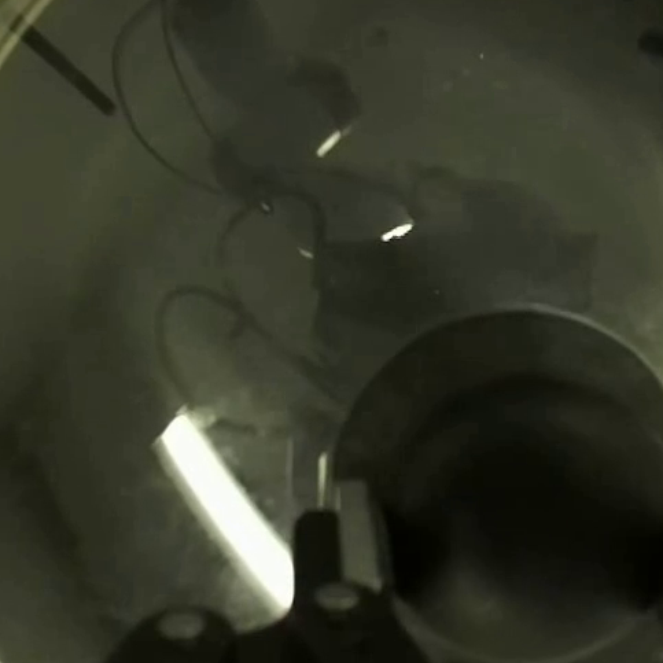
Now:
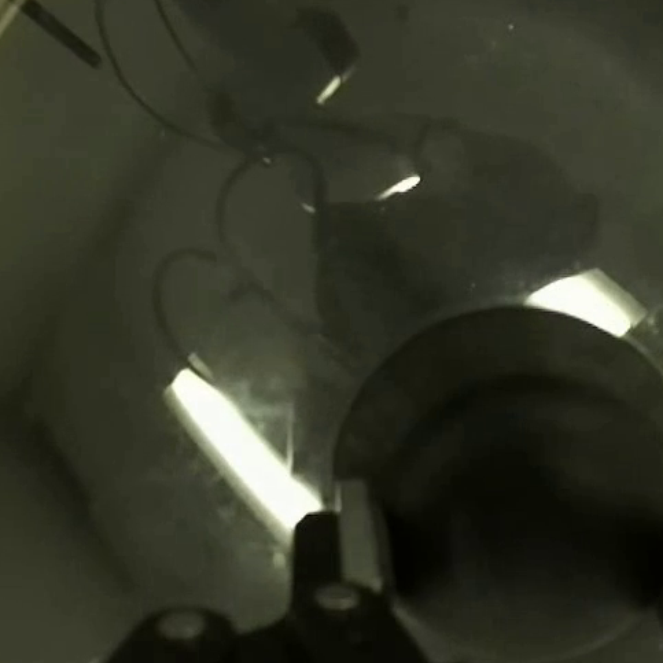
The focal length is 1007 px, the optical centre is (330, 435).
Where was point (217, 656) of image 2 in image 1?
on the gripper
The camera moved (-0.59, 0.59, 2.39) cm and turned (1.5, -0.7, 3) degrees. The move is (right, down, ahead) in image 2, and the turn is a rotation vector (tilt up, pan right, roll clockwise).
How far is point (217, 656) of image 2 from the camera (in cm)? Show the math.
Same point in image 1: it moves with the camera, so can't triangulate
Depth: about 11.3 cm
